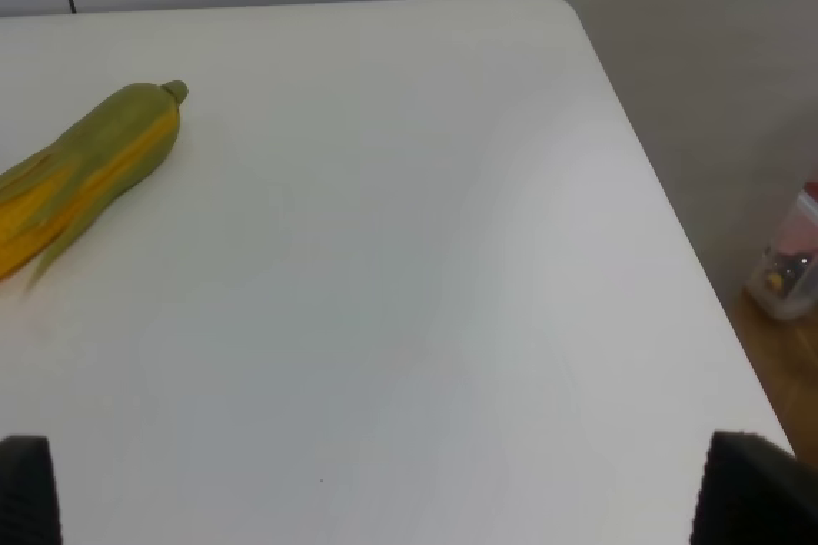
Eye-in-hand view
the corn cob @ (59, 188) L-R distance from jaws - 170 mm left.
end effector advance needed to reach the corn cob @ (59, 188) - 370 mm.
